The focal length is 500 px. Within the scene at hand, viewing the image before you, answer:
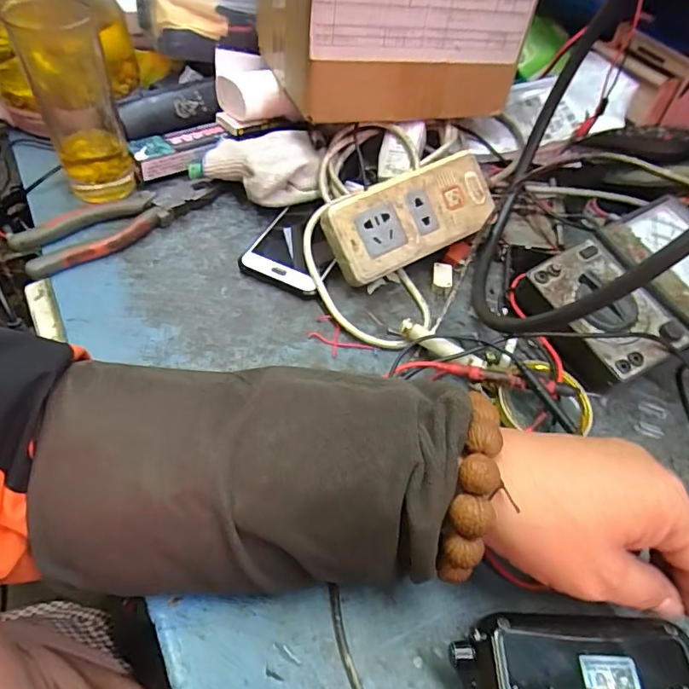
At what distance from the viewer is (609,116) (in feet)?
1.683

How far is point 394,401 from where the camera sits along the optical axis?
0.242 meters

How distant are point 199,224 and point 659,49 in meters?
0.518

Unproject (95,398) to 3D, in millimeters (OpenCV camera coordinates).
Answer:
(-123, 27, 249)

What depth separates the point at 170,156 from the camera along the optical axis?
0.489m

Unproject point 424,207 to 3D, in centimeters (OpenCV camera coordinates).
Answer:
(6.7, -11.6, 42.5)

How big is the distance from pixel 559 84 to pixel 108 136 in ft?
1.347

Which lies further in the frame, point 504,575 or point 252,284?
point 252,284

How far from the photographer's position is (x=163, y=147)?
0.496 m

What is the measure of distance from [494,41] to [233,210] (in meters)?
0.280

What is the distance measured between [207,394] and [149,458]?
0.042m

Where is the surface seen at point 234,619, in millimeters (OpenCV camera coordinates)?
(-59, 148, 270)

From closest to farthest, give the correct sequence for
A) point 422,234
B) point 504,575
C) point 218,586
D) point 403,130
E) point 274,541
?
point 274,541 < point 218,586 < point 504,575 < point 422,234 < point 403,130

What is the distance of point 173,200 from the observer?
18.54 inches

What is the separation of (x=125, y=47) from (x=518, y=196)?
44.3 centimetres

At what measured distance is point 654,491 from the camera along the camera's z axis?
226 mm

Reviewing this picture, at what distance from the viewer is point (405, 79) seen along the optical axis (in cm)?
43.3

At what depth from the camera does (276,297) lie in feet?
1.398

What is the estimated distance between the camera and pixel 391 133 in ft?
1.569

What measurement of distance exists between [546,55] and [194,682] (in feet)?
2.367

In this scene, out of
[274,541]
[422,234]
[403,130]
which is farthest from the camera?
[403,130]

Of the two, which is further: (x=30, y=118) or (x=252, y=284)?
(x=30, y=118)

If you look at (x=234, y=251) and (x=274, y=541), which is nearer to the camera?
(x=274, y=541)
